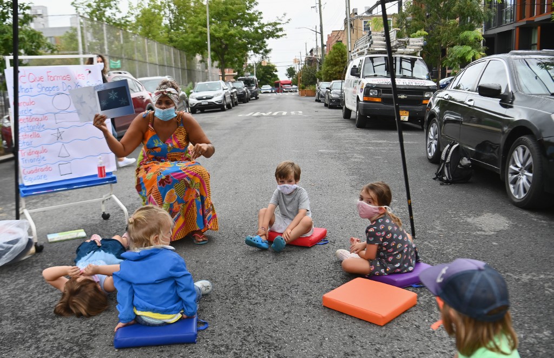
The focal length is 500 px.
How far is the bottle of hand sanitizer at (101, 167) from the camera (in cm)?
570.7
